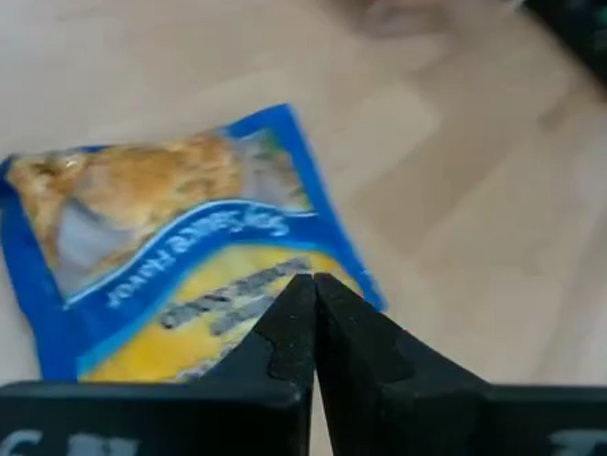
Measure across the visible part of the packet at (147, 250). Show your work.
Real size: about 14.7 cm
Opposite edges: (17, 299), (321, 185)
Size in the image = sqrt((321 - 17)^2 + (299 - 185)^2) = 325 px
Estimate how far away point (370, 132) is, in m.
0.300
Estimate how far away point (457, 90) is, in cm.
37.8
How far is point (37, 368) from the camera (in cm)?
15.8
